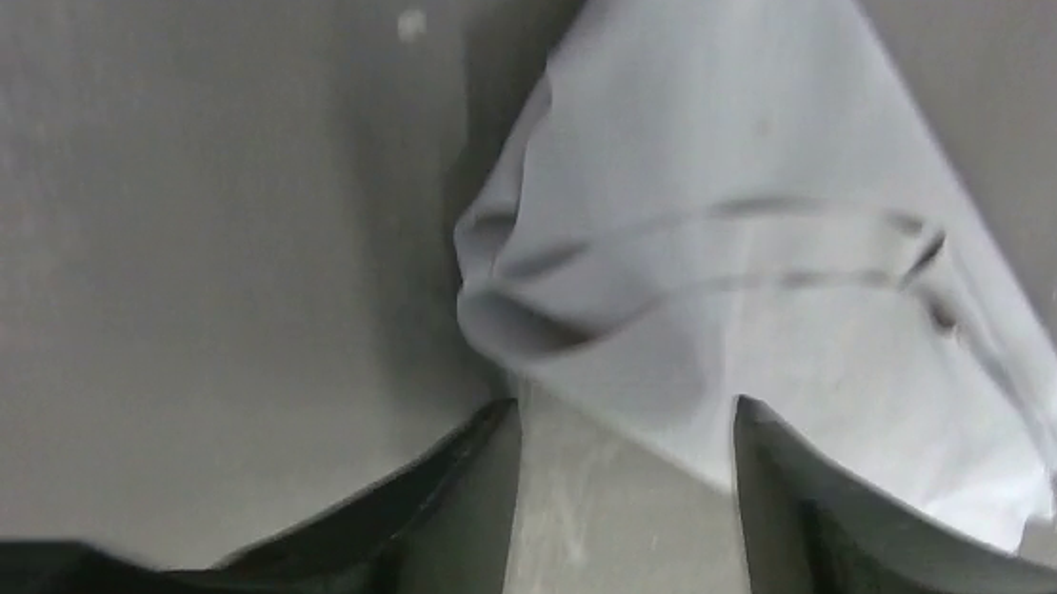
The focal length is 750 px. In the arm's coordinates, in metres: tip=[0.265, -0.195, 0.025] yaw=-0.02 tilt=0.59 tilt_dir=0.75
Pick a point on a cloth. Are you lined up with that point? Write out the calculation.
Cloth: at (720, 212)
Where the gripper would land: (606, 396)
Gap right in the image ≈ 0.025 m
Gap up in the image ≈ 0.037 m
Image right, in the arm's axes = (cos(yaw), sin(yaw)) = (cos(-0.02), sin(-0.02)) = (1.000, -0.020)
Image up, in the arm's axes = (-sin(yaw), cos(yaw)) = (0.020, 1.000)
Move = gap right × image right + gap up × image up = 0.025 × (1.000, -0.020) + 0.037 × (0.020, 1.000) = (0.026, 0.036) m
Goal = tip + move = (0.265, -0.195) + (0.026, 0.036) = (0.291, -0.159) m
Length of the move = √(0.026² + 0.036²) = 0.044 m
Lined up (within 0.02 m)? 0.044 ≥ 0.02, so no
